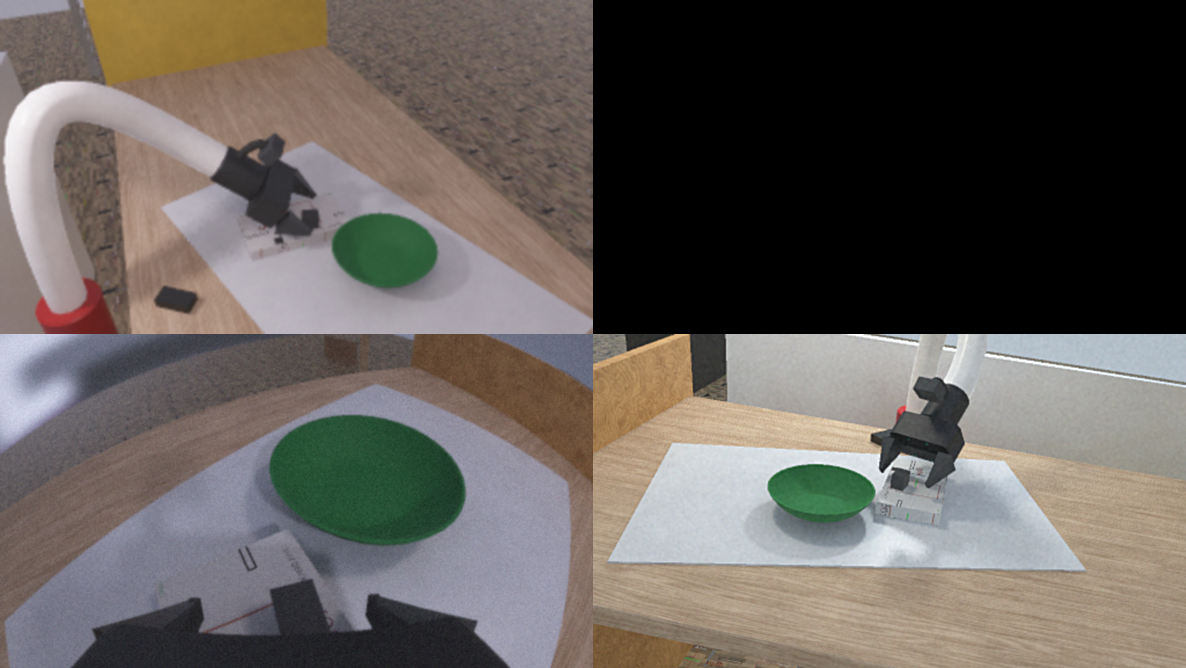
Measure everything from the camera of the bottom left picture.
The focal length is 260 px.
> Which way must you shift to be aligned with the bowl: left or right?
right
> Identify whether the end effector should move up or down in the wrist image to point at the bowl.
up
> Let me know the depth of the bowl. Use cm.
22.8 centimeters
